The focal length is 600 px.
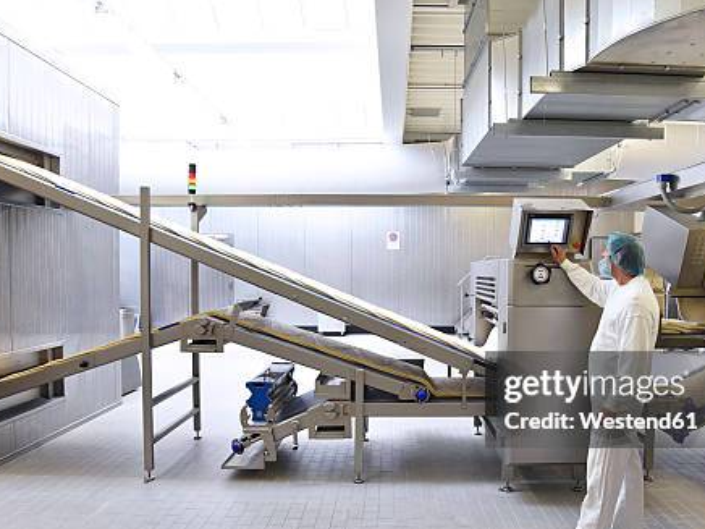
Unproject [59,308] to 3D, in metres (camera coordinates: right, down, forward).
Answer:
(-2.49, 0.38, 5.29)

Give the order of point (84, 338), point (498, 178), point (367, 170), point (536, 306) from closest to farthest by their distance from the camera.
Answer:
point (536, 306), point (84, 338), point (498, 178), point (367, 170)

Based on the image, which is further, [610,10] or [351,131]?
[351,131]

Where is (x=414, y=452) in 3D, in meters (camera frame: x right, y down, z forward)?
(0.50, 1.49, 4.66)

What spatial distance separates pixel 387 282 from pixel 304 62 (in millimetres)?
4077

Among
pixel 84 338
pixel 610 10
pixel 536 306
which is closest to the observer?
pixel 610 10

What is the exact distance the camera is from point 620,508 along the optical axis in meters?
3.00

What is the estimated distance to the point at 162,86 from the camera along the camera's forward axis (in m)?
8.25

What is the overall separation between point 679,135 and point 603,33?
17.9ft

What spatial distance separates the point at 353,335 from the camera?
33.7 ft

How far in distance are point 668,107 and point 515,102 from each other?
1044 millimetres

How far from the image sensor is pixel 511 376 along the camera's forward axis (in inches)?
146

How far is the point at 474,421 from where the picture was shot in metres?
5.33

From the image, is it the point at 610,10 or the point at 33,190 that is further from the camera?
the point at 33,190

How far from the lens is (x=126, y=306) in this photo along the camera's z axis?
10.9 metres

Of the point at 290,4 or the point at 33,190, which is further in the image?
the point at 290,4

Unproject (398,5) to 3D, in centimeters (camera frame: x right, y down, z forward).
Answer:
(33, -181, 426)

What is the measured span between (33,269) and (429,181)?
561cm

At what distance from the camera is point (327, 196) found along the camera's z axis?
7.00 meters

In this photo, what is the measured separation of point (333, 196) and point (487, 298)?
295cm

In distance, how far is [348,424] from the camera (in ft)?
13.3

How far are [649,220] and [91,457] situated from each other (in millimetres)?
4468

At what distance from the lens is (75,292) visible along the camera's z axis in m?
5.54
